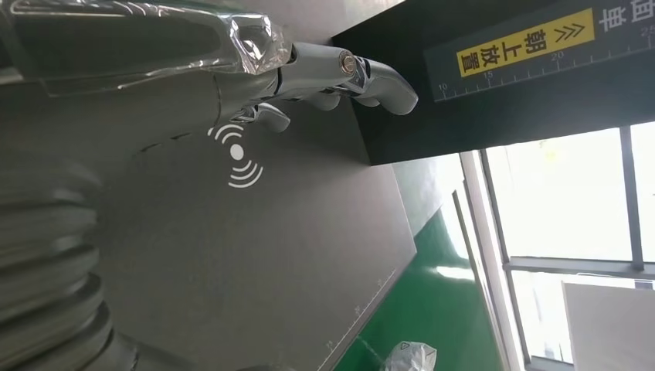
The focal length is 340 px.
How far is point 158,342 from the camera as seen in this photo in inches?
7.14
